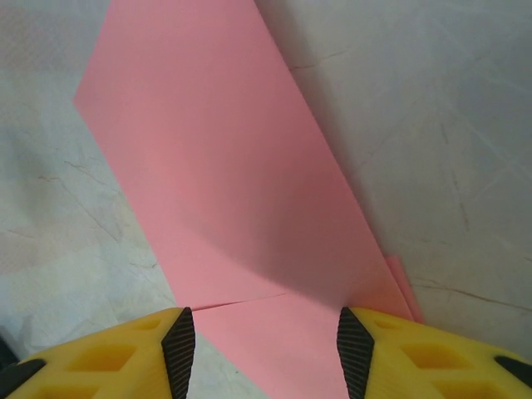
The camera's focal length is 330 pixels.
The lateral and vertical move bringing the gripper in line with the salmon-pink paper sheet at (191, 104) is 2.5 cm left and 5.3 cm up.
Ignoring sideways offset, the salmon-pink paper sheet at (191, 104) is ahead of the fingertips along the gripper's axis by 4.4 cm.
